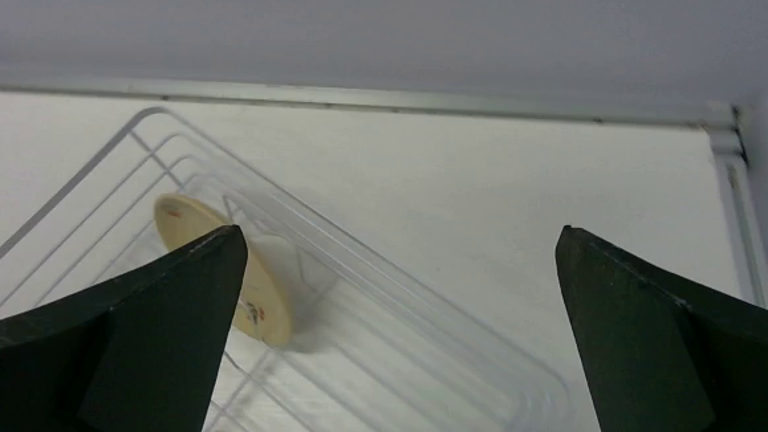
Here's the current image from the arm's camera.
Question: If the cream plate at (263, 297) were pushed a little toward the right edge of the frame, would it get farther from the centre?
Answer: No

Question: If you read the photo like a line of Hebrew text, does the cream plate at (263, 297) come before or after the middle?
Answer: After

